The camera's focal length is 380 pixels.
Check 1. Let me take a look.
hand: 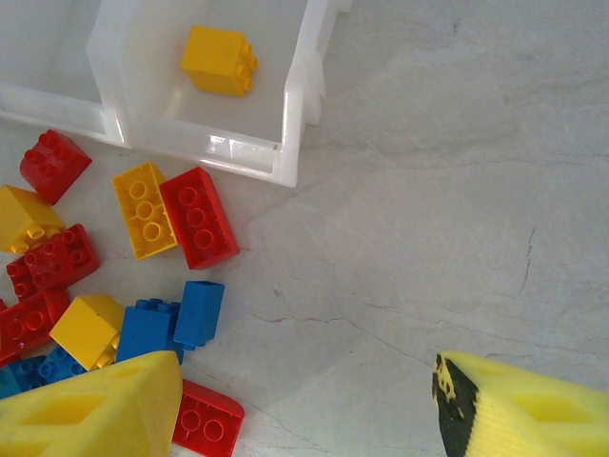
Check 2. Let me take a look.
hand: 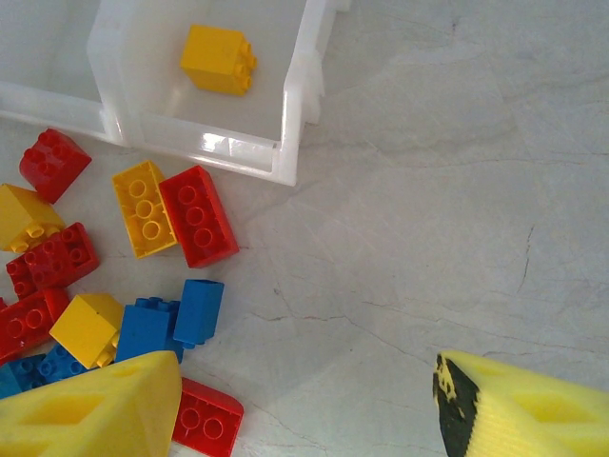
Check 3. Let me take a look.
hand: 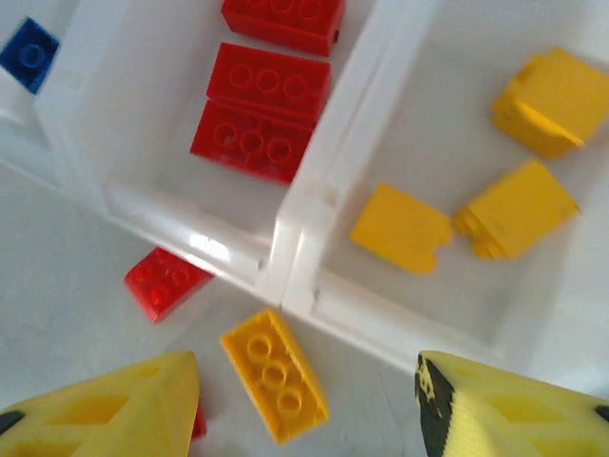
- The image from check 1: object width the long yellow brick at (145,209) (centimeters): 3.0
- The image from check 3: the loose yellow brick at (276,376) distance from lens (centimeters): 19.8
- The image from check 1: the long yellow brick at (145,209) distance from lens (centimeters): 26.2
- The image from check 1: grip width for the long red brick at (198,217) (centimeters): 3.6
